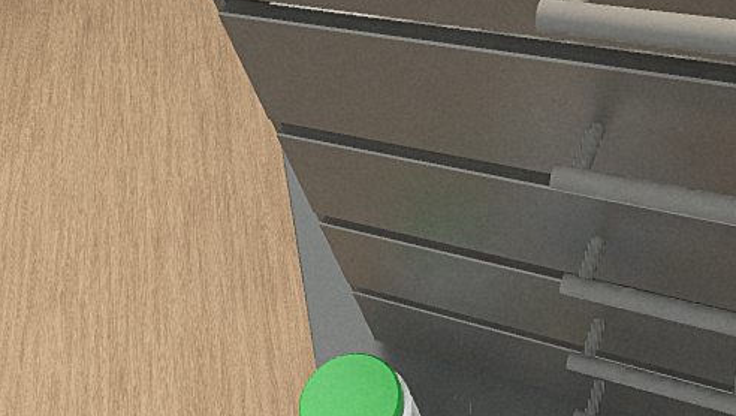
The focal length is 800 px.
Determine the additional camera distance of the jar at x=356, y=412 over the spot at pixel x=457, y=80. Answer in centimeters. The jar at x=356, y=412 is 15.7cm farther back.
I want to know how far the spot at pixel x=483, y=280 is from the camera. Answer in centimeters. Roughly 49.7cm from the viewpoint.
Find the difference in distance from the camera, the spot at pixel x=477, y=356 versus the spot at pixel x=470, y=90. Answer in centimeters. 22.7cm farther.
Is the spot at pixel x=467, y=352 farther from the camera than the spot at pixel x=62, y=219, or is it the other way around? the spot at pixel x=62, y=219
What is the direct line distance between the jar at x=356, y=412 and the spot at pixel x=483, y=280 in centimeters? Approximately 12.1cm.
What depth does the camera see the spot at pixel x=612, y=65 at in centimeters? Its depth is about 31.9cm.
